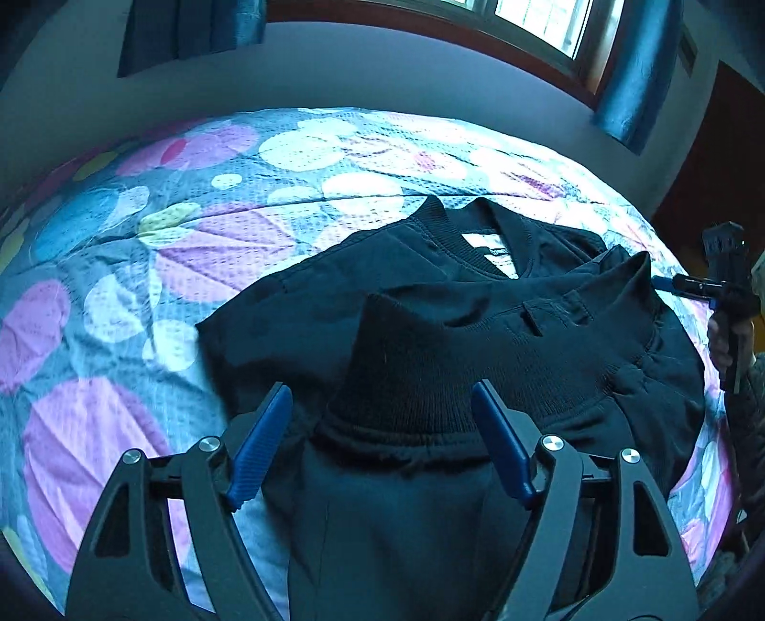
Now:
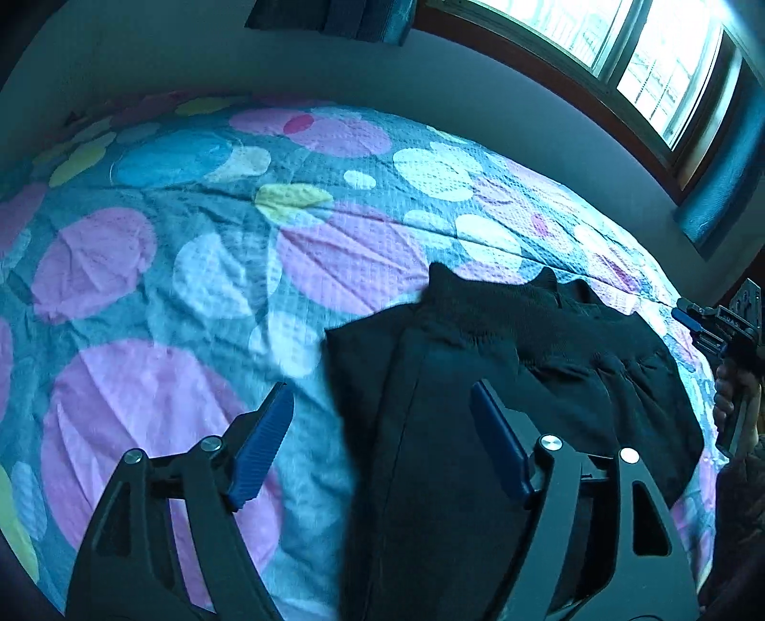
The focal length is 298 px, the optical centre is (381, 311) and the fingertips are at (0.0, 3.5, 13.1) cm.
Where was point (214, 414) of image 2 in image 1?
[128, 421]
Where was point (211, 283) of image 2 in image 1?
[111, 315]
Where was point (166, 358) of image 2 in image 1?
[88, 388]
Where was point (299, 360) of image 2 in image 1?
[181, 355]
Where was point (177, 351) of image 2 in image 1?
[95, 380]
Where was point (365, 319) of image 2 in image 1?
[231, 301]
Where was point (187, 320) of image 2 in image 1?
[99, 351]
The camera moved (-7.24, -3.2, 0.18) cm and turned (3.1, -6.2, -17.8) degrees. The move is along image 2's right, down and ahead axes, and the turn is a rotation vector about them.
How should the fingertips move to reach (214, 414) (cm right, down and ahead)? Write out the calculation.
In image 1: (128, 421)
Lens distortion: too large to triangulate
Estimated depth: about 14.4 cm
Right of the camera: about -9.5 cm
Down from the camera: about 5.9 cm
From the fingertips = (right, down, depth) - fingertips = (-9.5, 5.9, 14.4) - (0.0, 3.5, 13.1) = (-9.5, 2.4, 1.3) cm
Between the fingers? no
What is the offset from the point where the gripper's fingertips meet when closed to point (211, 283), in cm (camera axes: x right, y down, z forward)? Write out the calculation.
In image 1: (111, 315)
Lens distortion: too large to triangulate
Estimated depth: about 19.1 cm
Right of the camera: about -12.4 cm
Down from the camera: about -2.1 cm
From the fingertips = (right, down, depth) - fingertips = (-12.4, -2.1, 19.1) - (0.0, 3.5, 13.1) = (-12.4, -5.6, 6.0) cm
Between the fingers? no
